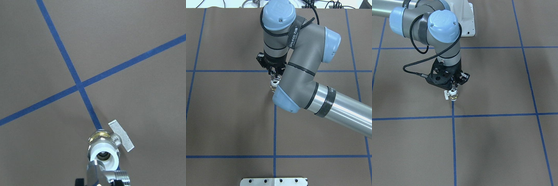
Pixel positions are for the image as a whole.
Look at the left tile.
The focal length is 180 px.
Work out whether the silver-grey pipe at pixel (116,176) or the flat white handle at pixel (122,135) is the more distant one.
(A) the flat white handle
(B) the silver-grey pipe
A
Work out whether the spot at (7,179) or the spot at (88,174) is the more distant one.
(A) the spot at (7,179)
(B) the spot at (88,174)
A
From this vantage point, how far off is the spot at (161,14)?
(A) 295 mm
(B) 544 mm
A
The spot at (34,27) is less than 120 mm from camera, true?
(A) Yes
(B) No
B
